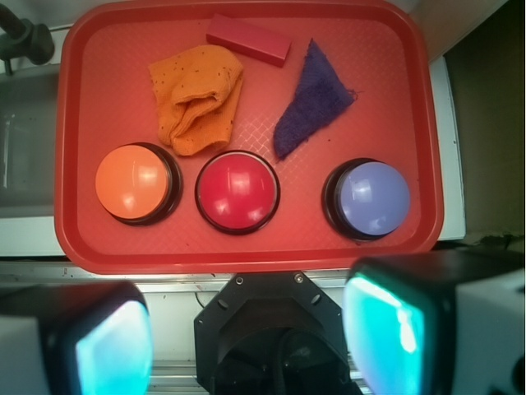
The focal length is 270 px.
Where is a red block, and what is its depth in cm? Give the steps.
Position in the image: (248, 39)
Edges: (209, 25), (287, 53)
Apparent span = sqrt((287 - 209)^2 + (53 - 25)^2) = 83 px
True span: about 9.8 cm
Depth = focal length * true span / apparent span = 270 * 9.8 / 83 = 31.9 cm
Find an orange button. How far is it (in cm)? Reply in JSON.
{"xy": [136, 182], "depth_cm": 27.0}
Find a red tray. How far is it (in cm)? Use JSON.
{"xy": [90, 239], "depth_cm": 30.4}
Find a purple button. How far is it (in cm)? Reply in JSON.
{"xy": [371, 197], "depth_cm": 26.9}
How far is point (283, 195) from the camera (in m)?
0.310
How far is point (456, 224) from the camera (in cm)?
31.3
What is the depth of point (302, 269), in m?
0.290
